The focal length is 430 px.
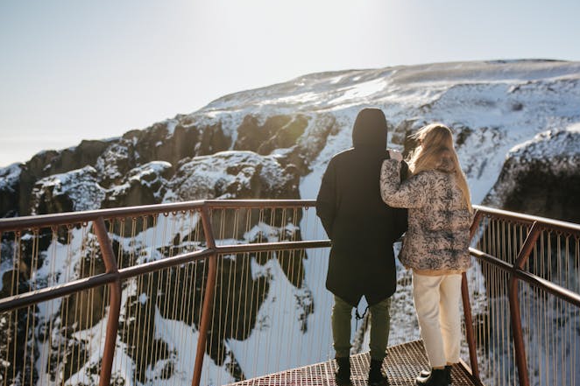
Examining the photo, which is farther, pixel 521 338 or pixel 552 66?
pixel 552 66

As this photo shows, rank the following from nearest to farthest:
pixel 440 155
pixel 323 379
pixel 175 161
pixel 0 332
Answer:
pixel 440 155 → pixel 323 379 → pixel 0 332 → pixel 175 161

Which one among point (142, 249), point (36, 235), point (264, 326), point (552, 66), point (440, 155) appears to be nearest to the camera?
point (36, 235)

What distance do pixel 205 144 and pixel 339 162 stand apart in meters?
30.7

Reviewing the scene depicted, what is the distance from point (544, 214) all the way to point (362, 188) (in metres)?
11.6

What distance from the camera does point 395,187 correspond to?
3132 millimetres

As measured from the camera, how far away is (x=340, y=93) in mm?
56953

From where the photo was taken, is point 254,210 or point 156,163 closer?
point 254,210

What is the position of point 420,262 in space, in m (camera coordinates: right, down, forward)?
(0.97, 0.51, 3.17)

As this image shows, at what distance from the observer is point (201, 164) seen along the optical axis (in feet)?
59.7

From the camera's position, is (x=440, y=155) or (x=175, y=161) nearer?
(x=440, y=155)

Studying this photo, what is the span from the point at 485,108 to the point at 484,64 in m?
43.7

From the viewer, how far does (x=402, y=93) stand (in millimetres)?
40503

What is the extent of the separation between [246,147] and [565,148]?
21.5m

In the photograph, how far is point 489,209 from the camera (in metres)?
3.62

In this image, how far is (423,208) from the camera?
10.4 feet

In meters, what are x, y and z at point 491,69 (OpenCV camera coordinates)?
(24.10, -14.74, 51.01)

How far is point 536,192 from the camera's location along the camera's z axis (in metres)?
12.8

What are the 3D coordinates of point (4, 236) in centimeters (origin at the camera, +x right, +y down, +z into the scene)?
(-3137, 483, 4808)

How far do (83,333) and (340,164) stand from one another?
60.6 ft

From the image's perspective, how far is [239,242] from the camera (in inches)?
594

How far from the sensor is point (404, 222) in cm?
334

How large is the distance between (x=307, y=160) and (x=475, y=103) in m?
10.5
